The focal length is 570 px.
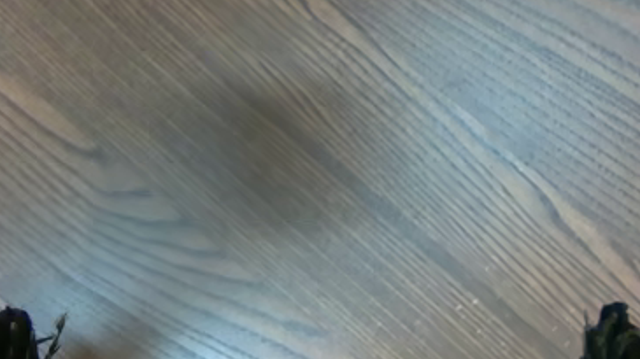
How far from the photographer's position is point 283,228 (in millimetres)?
362

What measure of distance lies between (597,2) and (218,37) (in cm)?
23.0

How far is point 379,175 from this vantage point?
355mm

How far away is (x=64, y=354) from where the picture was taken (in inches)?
14.94

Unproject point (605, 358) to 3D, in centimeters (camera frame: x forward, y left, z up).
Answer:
(9.6, -4.7, -3.0)

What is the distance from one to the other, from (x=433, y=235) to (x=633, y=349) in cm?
27.4

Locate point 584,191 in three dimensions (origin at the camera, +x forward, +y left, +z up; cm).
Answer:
(35.3, -16.4, -0.7)

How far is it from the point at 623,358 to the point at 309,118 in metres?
0.28

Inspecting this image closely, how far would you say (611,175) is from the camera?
13.80 inches

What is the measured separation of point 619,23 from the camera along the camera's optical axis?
1.105ft

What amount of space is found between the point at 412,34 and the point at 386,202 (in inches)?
4.12

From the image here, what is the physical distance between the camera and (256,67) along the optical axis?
0.35m

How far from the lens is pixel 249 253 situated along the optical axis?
365mm

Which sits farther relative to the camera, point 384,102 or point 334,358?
point 334,358

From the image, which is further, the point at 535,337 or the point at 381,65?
the point at 535,337

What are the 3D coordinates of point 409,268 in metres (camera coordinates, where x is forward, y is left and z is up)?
(0.363, -0.056, -0.056)

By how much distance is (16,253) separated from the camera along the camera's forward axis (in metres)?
0.37

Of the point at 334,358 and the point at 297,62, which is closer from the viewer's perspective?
the point at 297,62

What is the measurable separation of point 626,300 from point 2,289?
0.40 m

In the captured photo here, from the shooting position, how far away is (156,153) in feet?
1.17

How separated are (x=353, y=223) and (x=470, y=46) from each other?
0.428 ft
